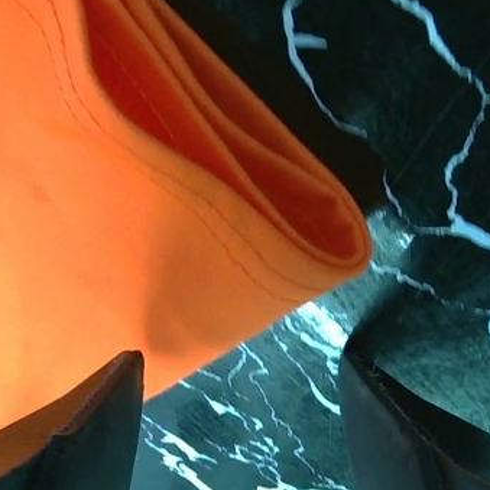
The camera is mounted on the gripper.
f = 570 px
- fingertip plane to the orange cloth near (32, 187): 2.7 centimeters
- the orange cloth near (32, 187) sideways correction: left 5.0 centimeters
